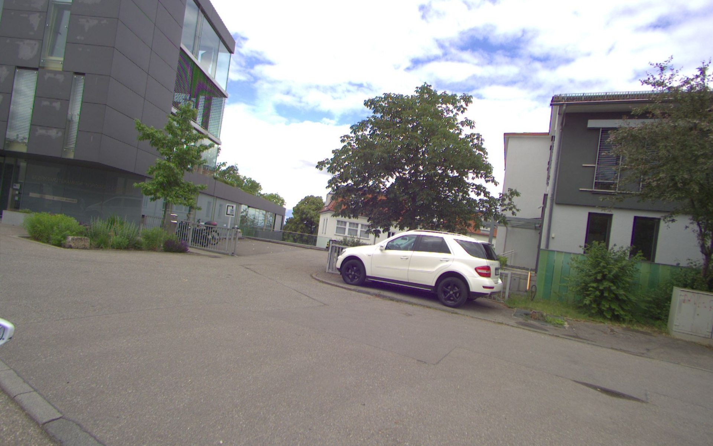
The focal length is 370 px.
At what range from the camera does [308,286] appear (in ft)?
31.9

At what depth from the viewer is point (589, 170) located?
577 inches

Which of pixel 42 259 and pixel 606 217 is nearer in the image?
pixel 42 259

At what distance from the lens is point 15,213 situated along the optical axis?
1428 centimetres

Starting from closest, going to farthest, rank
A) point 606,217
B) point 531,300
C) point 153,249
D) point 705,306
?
point 705,306 → point 531,300 → point 153,249 → point 606,217

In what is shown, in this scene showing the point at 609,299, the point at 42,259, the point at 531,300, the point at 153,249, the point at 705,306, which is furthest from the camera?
the point at 153,249

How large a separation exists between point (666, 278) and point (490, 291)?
6.66 metres

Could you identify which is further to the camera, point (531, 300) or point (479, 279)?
point (531, 300)

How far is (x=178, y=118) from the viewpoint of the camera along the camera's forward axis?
13.6 m

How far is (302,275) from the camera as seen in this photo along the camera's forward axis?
11785 millimetres

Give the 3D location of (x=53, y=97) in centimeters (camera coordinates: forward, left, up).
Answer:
(1411, 1173, 502)

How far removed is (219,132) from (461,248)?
68.3ft

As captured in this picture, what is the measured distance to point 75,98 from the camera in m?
14.2

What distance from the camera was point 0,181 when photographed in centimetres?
1840

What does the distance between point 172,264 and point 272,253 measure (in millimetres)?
10696

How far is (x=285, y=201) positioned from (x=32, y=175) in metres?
57.8

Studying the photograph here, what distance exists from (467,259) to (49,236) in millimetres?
12105

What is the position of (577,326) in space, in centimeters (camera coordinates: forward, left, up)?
(880, -526, -215)

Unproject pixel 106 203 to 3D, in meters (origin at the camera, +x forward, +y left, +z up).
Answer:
(17.31, 11.89, 1.36)

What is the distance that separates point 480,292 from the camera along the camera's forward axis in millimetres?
8827

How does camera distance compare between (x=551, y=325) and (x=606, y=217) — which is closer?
(x=551, y=325)

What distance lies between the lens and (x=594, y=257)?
10.6m

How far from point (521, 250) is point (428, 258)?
55.1ft
